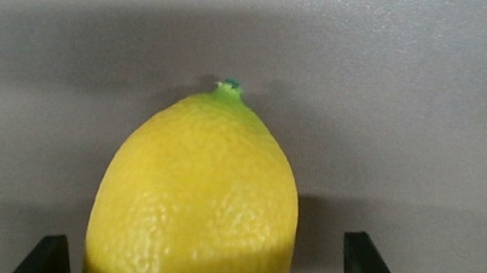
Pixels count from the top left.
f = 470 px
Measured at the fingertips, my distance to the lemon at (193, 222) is 0.042 m.
